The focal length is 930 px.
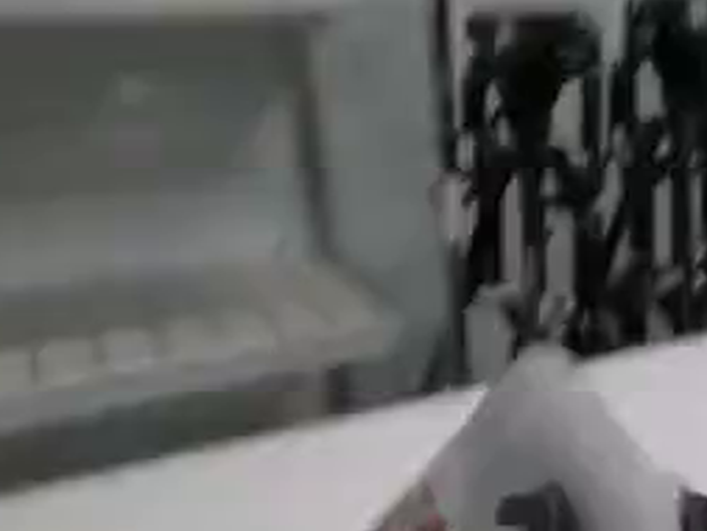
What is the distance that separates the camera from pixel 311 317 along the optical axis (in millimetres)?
1075

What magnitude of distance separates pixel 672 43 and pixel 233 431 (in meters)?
0.832

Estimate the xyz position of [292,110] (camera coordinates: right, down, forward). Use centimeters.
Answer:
(-7.8, -21.3, 133.0)

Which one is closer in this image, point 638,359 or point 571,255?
point 638,359

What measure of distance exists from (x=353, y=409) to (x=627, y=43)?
0.665 metres

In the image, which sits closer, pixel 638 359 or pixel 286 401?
pixel 638 359

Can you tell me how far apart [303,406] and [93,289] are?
33.1cm

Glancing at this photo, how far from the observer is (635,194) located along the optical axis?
1.229m

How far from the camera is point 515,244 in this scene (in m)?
1.313

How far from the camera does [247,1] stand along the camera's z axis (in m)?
0.932

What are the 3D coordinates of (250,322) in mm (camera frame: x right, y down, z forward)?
(-110, 65, 1085)

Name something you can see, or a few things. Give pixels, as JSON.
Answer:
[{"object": "cloth", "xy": [549, 451]}]

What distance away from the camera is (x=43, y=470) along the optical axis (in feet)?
4.293

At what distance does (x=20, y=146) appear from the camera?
4.092 feet

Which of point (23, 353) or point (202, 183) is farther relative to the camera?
point (202, 183)

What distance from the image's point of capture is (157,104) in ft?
4.214

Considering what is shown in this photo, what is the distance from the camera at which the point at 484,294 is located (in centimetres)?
136.4

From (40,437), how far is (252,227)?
0.381m
